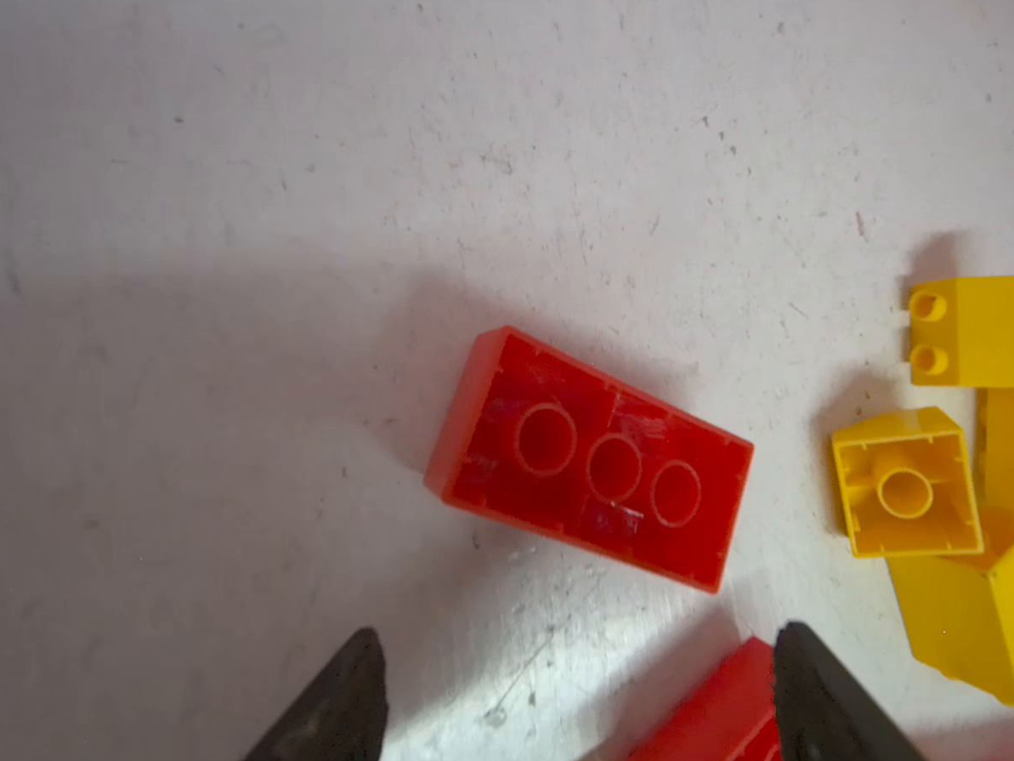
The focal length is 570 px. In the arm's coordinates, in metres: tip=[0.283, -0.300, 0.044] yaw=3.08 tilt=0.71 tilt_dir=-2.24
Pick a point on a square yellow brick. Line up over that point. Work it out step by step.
Square yellow brick: at (898, 453)
Going straight down, the gripper lands at: (494, 603)
Gap right in the picture ≈ 0.108 m
Gap up in the picture ≈ 0.028 m
Picture right, in the arm's axes = (cos(yaw), sin(yaw)) = (cos(3.08), sin(3.08)) = (-0.998, 0.062)
Picture up, in the arm's axes = (-sin(yaw), cos(yaw)) = (-0.062, -0.998)
Move = gap right · picture right + gap up · picture up = 0.108 · (-0.998, 0.062) + 0.028 · (-0.062, -0.998) = (-0.110, -0.021) m
New position = tip + move = (0.283, -0.300) + (-0.110, -0.021) = (0.173, -0.321) m
Length of the move = √((-0.110)² + (-0.021)²) = 0.112 m
Lined up before the move (within 0.02 m)? 0.112 ≥ 0.02, so no
